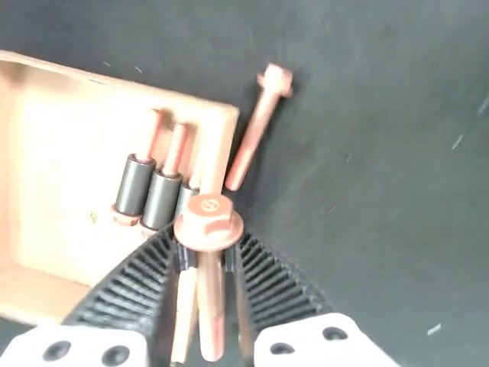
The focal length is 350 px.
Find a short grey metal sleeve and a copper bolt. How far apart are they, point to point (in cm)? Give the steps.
Short grey metal sleeve: pixel (136, 176), depth ≈ 20.2 cm
Copper bolt: pixel (276, 82), depth ≈ 17.8 cm
Gap in the image plane ≈ 9.2 cm
Depth gap = 20.2 − 17.8 = 2.4 cm
Distance = √(gap in the image plane² + depth gap²) = √(9.2² + 2.4²) = 9.5 cm
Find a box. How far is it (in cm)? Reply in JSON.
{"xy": [70, 120], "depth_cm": 21.5}
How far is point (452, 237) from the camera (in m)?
0.188
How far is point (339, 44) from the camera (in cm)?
17.8
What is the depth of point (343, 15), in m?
0.175
